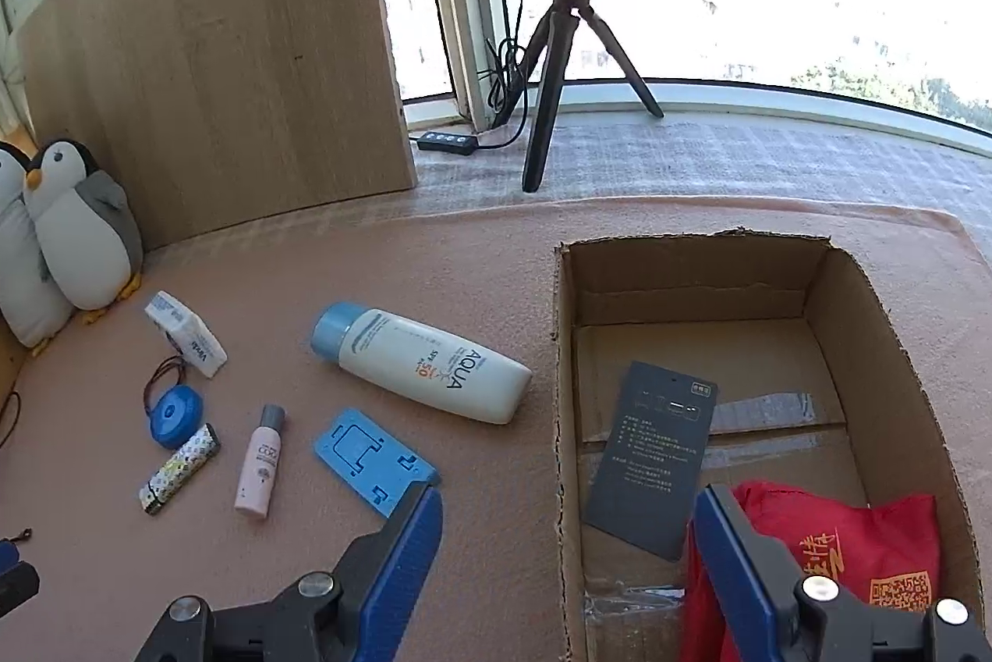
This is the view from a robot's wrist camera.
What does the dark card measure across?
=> around 49 mm
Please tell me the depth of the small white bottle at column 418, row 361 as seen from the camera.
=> around 256 mm
